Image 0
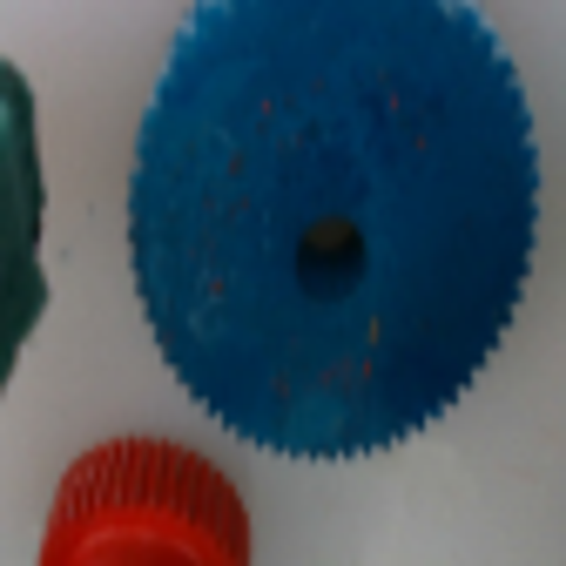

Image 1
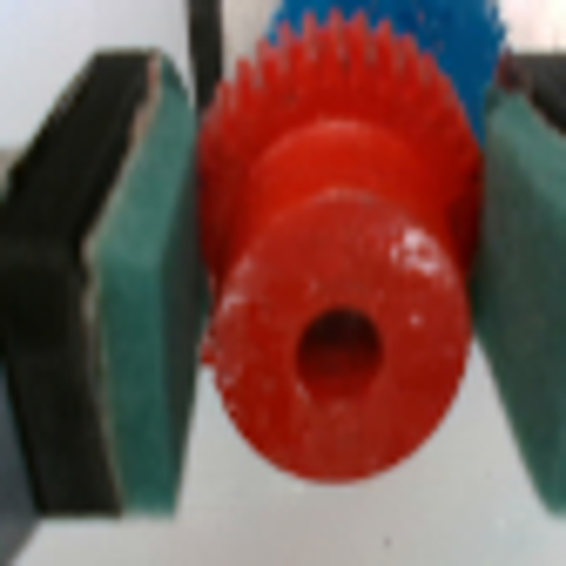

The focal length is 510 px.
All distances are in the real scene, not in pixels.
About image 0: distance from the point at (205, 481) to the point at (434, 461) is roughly 13.6cm
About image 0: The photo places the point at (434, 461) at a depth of 29.1cm.
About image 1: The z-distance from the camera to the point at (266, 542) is 35.6cm.
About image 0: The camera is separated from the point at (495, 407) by 27.9cm.
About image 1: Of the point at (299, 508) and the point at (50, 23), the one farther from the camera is the point at (299, 508).
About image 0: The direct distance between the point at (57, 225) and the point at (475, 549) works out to 33.4cm.
